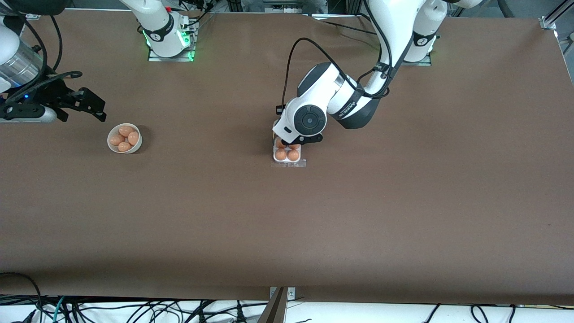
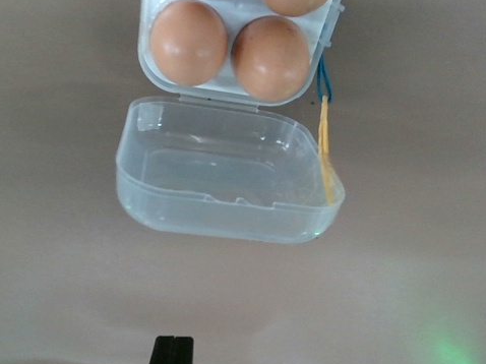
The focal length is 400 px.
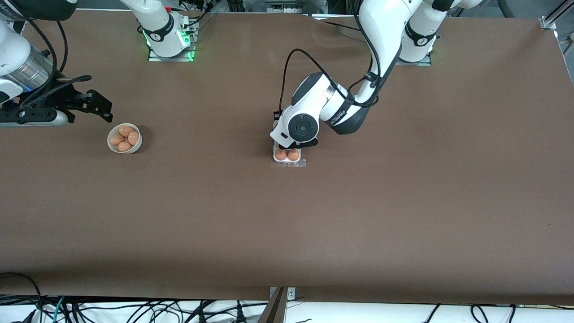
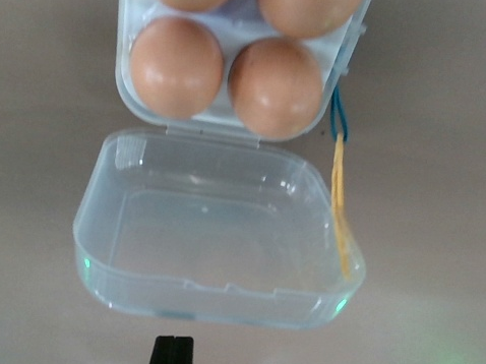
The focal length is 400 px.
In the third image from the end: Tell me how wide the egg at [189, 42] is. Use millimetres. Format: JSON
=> {"value_mm": 42}
